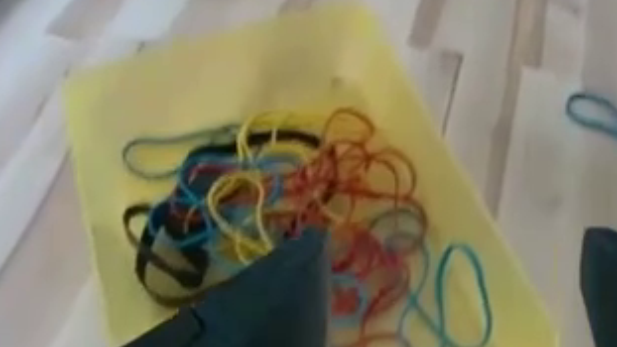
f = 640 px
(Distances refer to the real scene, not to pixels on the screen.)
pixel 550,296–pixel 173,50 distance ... 26.5 cm
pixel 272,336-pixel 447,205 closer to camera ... Pixel 272,336
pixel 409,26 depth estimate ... 48.2 cm
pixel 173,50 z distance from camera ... 39.8 cm
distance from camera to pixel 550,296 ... 35.4 cm
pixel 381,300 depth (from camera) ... 35.7 cm
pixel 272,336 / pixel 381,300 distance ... 29.0 cm
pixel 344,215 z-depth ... 37.9 cm
